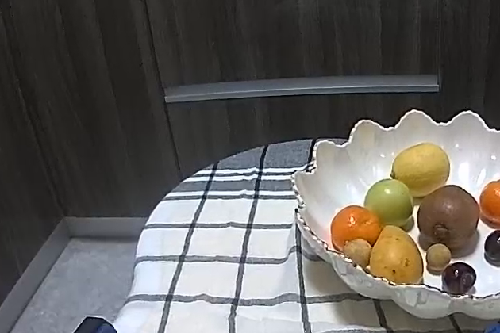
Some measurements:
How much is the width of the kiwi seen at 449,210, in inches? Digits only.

2

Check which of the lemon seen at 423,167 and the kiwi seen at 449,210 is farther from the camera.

lemon

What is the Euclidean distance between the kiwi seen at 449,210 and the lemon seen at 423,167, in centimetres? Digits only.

8

